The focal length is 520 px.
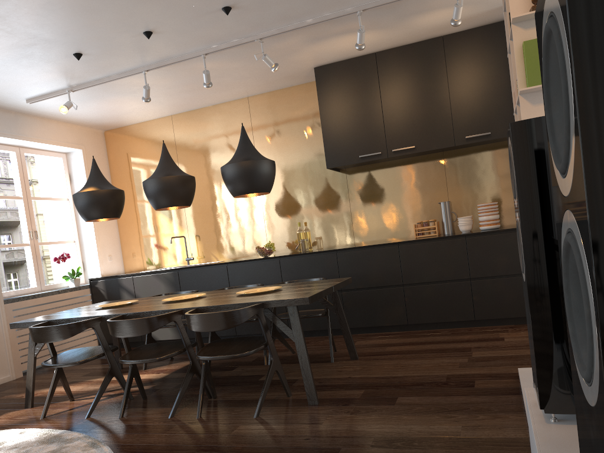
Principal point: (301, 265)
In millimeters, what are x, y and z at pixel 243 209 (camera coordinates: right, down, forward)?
(-708, -690, 6354)

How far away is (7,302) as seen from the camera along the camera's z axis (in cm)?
530

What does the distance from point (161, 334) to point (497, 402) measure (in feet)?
13.8

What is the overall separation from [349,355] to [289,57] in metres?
2.90

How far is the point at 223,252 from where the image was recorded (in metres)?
6.50

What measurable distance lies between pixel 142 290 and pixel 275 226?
1.73m

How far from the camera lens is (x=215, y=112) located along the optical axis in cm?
636

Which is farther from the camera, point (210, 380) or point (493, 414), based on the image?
point (210, 380)

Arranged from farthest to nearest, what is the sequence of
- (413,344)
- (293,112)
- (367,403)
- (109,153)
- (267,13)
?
1. (109,153)
2. (293,112)
3. (413,344)
4. (267,13)
5. (367,403)

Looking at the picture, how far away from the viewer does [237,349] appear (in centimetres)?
333

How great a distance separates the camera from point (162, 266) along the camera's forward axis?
22.4ft

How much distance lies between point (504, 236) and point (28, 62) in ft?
14.4

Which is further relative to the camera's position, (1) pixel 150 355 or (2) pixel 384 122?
(2) pixel 384 122

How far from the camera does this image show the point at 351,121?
5337 millimetres

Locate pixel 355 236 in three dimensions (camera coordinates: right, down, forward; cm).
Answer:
(61, -33, 592)

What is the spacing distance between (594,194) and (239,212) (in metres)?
5.98

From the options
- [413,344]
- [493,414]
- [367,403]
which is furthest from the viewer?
[413,344]

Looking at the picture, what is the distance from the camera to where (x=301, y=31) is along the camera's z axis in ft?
14.6

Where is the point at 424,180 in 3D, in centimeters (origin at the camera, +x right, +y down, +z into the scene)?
(132, -91, 561)

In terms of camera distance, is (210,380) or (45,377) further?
(45,377)

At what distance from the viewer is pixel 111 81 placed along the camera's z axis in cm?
496

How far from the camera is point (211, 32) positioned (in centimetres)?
422

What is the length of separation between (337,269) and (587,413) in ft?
15.2
